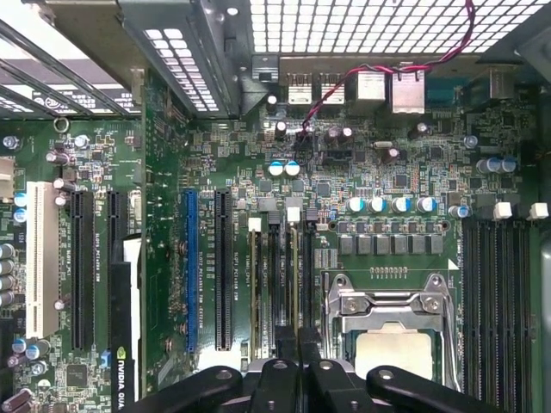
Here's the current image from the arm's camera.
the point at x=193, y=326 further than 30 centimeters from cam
nope

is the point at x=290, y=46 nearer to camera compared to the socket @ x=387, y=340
yep

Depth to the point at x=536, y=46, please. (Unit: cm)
About 14.8 centimeters from the camera.

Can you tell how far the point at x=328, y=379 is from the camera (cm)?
10.8 centimeters from the camera.

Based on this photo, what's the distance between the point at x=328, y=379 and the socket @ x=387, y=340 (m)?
approx 0.098 meters

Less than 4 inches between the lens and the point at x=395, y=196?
nope

